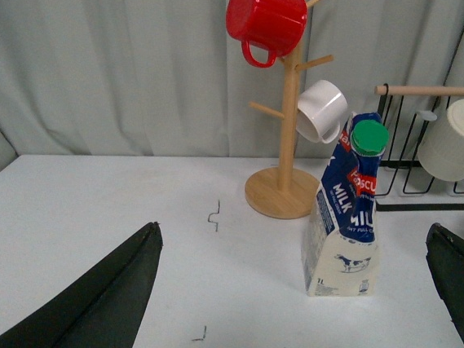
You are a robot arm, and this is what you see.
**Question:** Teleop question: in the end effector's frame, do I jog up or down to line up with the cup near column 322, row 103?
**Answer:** In the gripper frame, the vertical direction toward the cup near column 322, row 103 is down.

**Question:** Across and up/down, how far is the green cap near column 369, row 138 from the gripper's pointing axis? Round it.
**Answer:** The gripper should go 9 centimeters to the right and 6 centimeters down.

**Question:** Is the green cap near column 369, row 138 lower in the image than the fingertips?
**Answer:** No.

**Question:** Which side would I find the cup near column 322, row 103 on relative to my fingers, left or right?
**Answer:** Right, I think.

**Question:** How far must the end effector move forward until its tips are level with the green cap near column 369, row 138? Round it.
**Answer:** Around 17 centimeters forward.

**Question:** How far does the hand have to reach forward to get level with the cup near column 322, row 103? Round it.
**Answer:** Estimated 37 centimeters.

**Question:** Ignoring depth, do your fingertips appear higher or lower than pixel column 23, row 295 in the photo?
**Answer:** The fingertips are higher in the photo.

